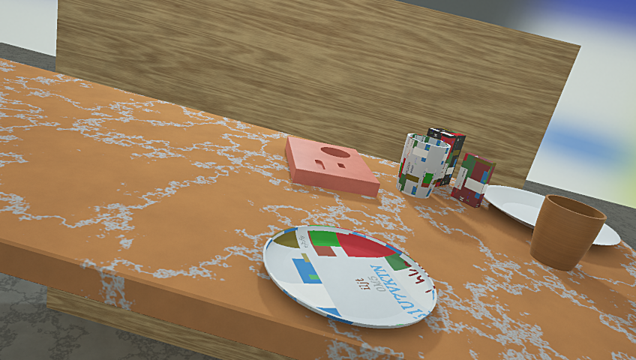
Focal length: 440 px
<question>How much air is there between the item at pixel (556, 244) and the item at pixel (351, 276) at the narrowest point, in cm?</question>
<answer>19.5</answer>
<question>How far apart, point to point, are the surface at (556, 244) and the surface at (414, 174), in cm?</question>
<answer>20.2</answer>
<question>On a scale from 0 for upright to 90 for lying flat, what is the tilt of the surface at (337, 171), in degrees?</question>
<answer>88</answer>
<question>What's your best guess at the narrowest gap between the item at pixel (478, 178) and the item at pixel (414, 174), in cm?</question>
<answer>3.6</answer>
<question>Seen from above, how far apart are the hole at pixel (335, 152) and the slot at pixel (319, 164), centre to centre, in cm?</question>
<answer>8.8</answer>
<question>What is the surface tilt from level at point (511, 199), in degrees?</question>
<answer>17</answer>
